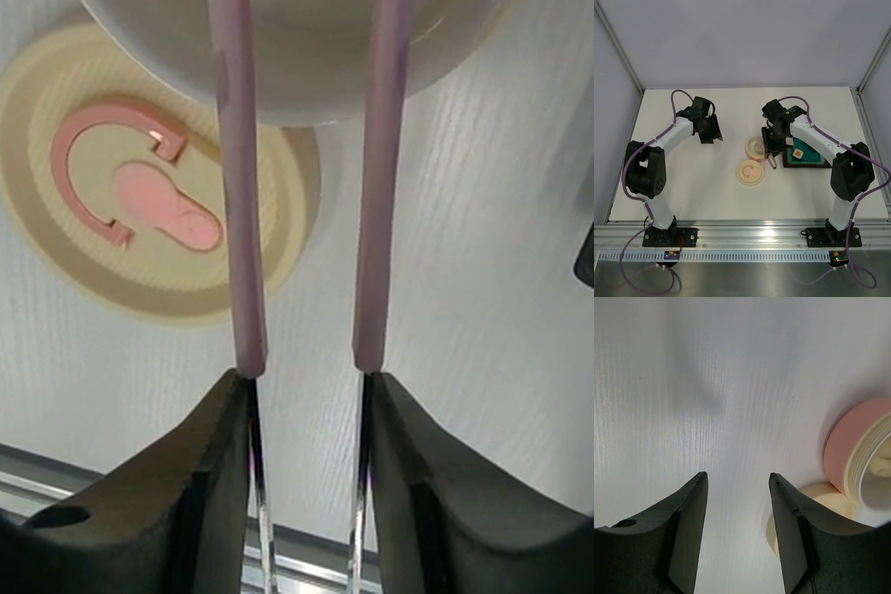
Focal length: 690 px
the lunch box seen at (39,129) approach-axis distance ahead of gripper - 11.0 centimeters
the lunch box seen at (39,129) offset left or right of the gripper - left 9.2 centimeters
